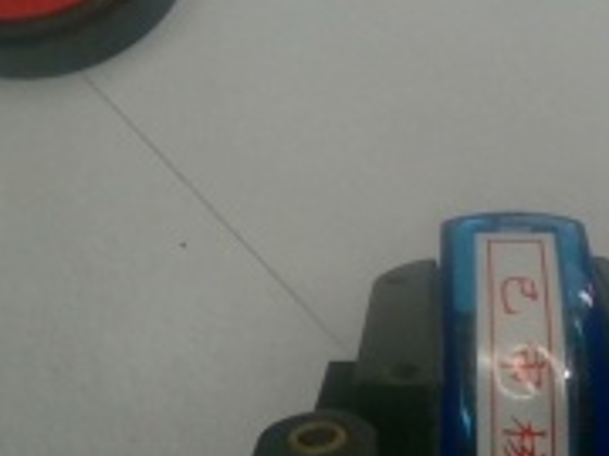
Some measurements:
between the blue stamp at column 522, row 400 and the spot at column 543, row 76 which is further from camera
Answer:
the spot at column 543, row 76
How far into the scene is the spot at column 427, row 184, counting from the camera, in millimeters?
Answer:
about 162 mm
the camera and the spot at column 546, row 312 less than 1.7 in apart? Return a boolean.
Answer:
false
